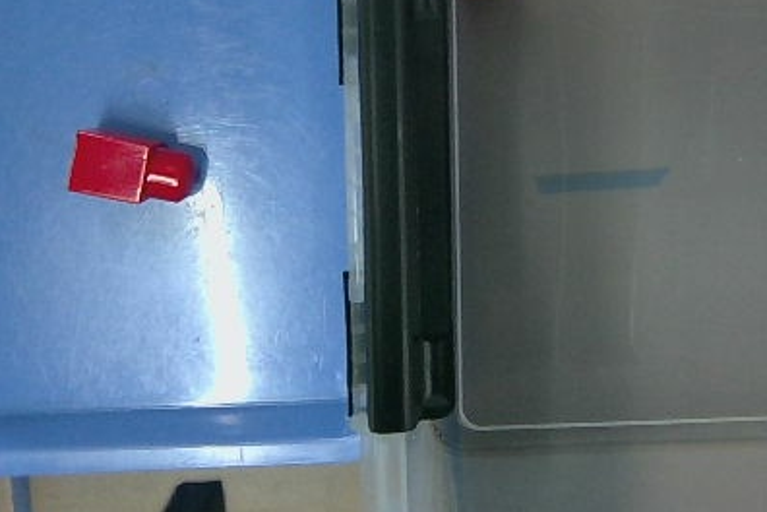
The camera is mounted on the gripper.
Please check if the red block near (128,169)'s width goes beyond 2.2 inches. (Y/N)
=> N
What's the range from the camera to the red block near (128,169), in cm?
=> It's roughly 45.1 centimeters from the lens.
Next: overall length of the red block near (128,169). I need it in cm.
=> close to 5.9 centimeters
